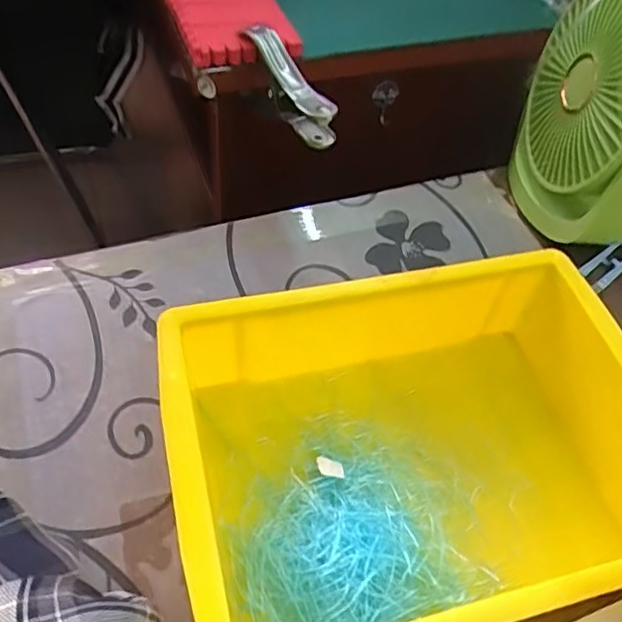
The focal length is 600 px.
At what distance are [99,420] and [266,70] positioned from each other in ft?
0.831

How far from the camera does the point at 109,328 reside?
0.389 meters

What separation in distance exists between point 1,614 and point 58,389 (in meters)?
0.165

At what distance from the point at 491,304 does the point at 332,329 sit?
0.103 m

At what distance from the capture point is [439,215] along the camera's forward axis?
18.25 inches

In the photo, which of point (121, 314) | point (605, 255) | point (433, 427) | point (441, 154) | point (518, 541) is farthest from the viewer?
point (441, 154)

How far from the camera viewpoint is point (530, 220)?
1.518 feet

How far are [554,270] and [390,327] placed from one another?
102mm

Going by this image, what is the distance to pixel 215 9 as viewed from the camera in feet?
1.408

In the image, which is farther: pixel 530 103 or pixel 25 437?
pixel 530 103

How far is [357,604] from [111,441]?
16.3 centimetres

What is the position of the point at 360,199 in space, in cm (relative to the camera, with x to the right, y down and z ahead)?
(3.9, -8.8, 47.1)

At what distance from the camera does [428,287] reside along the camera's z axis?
1.119 feet

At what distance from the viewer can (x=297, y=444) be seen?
0.341 meters

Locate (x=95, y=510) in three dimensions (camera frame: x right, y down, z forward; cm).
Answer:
(-11.5, 10.6, 31.9)

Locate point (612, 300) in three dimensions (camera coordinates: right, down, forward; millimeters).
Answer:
(218, -8, 431)

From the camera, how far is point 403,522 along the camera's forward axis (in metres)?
0.312

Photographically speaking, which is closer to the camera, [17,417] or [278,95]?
[17,417]

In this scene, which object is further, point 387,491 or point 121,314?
point 121,314

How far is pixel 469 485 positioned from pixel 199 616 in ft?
0.582

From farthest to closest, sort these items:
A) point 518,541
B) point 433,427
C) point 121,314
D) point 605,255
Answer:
point 605,255 > point 121,314 > point 433,427 > point 518,541

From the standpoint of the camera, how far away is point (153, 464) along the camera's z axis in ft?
1.099

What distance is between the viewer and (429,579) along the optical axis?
294 mm
